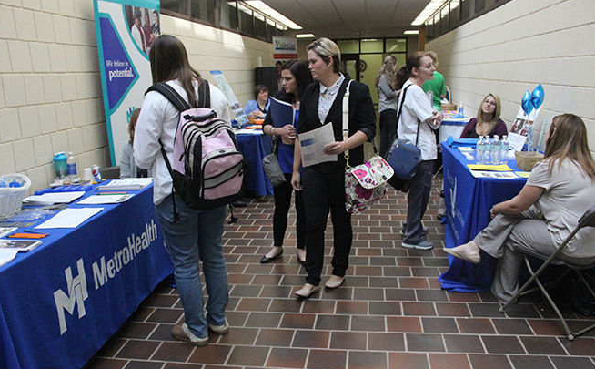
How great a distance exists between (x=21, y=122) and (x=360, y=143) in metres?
2.12

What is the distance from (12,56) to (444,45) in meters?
8.31

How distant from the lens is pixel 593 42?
9.58 ft

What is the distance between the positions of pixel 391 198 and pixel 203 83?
3514mm

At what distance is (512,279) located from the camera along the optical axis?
9.03 ft

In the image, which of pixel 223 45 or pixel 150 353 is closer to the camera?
pixel 150 353

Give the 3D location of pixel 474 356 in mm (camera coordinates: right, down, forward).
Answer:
(895, 870, 2242)

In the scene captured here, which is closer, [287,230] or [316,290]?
[316,290]

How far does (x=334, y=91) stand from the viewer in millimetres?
2711

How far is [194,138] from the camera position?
2022 millimetres

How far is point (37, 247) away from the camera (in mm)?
1918

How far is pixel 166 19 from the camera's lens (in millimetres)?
5340

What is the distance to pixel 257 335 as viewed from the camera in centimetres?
250

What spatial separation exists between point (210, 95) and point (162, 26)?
343 centimetres

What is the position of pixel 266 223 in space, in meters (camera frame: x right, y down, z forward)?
(-0.32, 0.40, 4.51)

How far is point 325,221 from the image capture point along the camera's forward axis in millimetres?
2835

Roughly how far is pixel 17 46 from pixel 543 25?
13.2 ft

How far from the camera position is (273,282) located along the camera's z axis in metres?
3.15

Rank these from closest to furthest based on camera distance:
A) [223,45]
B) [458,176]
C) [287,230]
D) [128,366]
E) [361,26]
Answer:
[128,366] → [458,176] → [287,230] → [223,45] → [361,26]

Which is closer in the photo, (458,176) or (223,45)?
(458,176)

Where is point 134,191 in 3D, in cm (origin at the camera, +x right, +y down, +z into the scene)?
(-102, 5, 278)

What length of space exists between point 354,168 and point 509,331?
1.27m

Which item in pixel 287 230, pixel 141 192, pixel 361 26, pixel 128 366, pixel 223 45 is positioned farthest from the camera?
pixel 361 26
